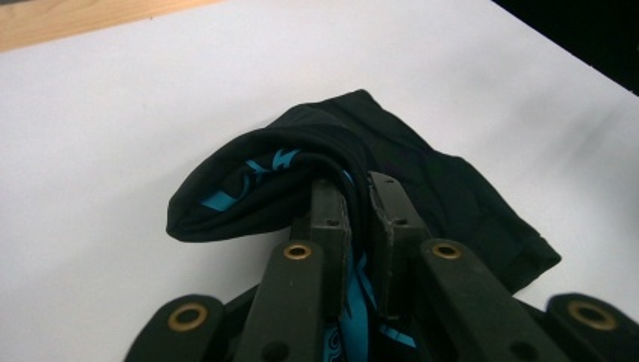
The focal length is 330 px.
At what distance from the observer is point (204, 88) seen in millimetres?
258

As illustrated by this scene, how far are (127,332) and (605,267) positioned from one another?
0.309 metres

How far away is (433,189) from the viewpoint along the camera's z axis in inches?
8.97

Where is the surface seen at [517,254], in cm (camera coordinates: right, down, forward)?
(12.1, 4.5, 20.0)

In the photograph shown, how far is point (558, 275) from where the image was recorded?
0.732 ft

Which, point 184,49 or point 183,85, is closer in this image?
point 183,85

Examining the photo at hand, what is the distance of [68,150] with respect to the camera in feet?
0.685

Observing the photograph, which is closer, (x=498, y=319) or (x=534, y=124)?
(x=498, y=319)

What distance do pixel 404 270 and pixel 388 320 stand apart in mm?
15

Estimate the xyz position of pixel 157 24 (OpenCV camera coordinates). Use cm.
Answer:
(-14.4, -13.9, 28.8)

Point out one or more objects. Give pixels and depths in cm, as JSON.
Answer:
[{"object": "black cloth", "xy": [302, 162], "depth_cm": 10.9}]

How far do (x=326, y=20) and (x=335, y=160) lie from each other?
0.286 m

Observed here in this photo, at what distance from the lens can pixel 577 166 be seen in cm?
28.6

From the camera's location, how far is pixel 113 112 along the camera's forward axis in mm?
230

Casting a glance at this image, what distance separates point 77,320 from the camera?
0.160 metres

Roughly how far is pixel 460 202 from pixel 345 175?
0.150 meters

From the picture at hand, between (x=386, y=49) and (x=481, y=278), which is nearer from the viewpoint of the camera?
(x=481, y=278)

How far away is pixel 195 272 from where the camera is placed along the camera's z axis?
18.3 centimetres
